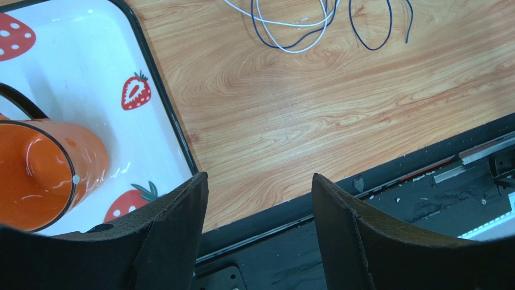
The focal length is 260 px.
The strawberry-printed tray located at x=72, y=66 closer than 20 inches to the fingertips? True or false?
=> True
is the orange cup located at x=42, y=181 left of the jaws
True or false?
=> True
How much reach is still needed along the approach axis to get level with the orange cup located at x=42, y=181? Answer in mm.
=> 62
